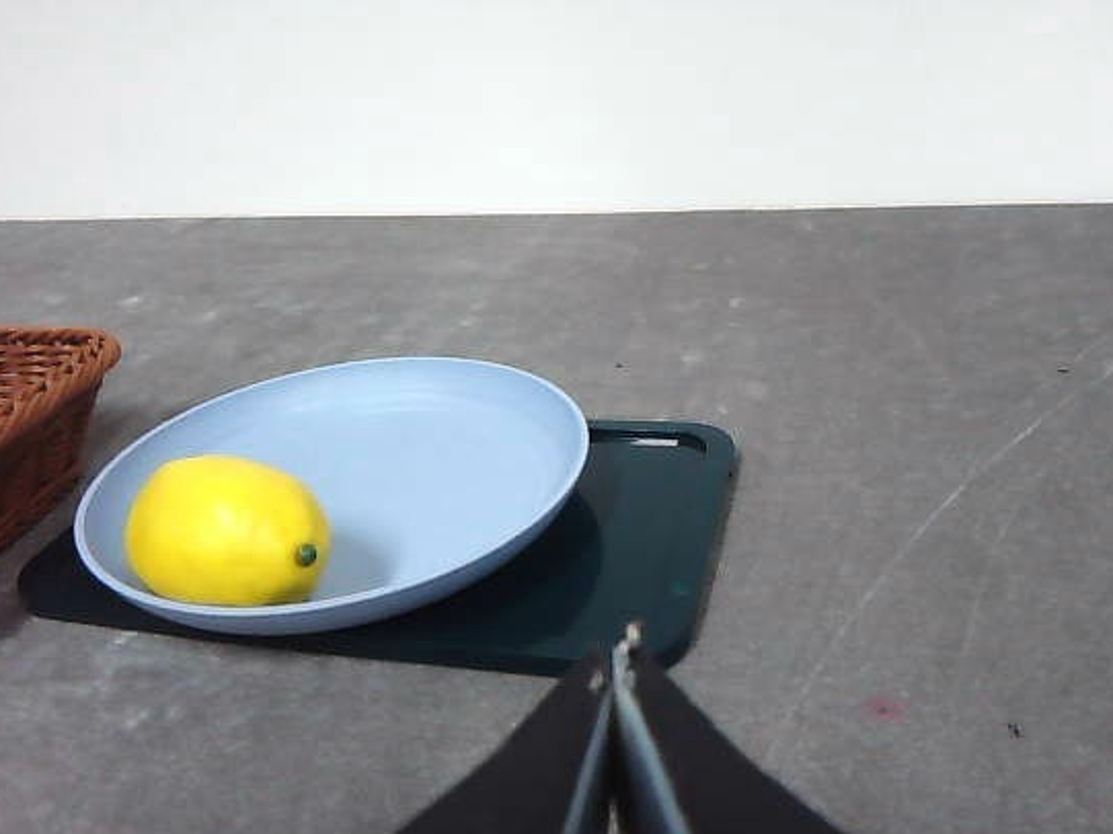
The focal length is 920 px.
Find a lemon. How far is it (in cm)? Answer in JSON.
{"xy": [224, 533], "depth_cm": 30.1}
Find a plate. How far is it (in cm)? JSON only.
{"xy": [454, 440], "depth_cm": 42.3}
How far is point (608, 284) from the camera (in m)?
0.62
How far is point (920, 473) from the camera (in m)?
0.40
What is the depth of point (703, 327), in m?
0.55
